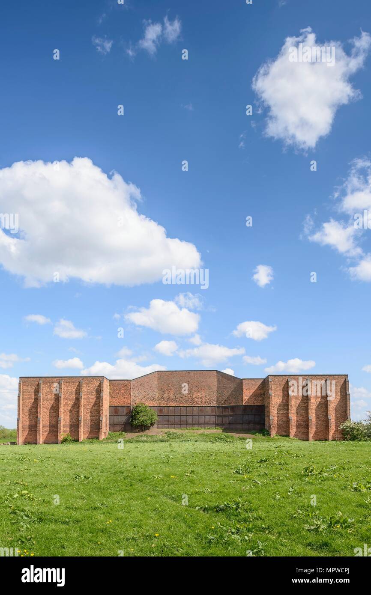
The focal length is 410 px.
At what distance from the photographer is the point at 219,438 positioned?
161 ft

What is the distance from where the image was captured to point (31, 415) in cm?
5522

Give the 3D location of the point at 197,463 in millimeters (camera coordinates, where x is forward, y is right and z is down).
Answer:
(19406, 554, 7833)

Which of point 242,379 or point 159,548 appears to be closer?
point 159,548

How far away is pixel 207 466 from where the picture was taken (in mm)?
18672

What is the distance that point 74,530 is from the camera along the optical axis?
35.2 ft

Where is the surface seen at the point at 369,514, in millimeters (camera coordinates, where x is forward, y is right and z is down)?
(10836, 4824, 5714)

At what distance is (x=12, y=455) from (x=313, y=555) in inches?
866

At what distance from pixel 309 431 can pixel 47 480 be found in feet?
146

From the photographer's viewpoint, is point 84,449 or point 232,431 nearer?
point 84,449

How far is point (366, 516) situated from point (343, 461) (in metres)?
8.52

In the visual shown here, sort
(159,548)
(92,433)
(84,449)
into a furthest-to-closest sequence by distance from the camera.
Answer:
(92,433), (84,449), (159,548)

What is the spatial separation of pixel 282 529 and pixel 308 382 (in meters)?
48.2

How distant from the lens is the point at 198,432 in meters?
56.6

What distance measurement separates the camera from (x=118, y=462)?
67.7 feet

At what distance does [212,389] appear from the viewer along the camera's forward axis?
60594 millimetres

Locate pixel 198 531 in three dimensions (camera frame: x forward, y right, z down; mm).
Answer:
(10273, 315, 5844)

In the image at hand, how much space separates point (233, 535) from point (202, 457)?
12.5m

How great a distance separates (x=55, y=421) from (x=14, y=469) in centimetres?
3828

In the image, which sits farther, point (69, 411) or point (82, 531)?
point (69, 411)

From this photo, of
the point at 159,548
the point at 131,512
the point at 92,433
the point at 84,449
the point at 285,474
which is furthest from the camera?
the point at 92,433

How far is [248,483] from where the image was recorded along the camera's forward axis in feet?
47.6

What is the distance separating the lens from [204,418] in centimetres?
5941
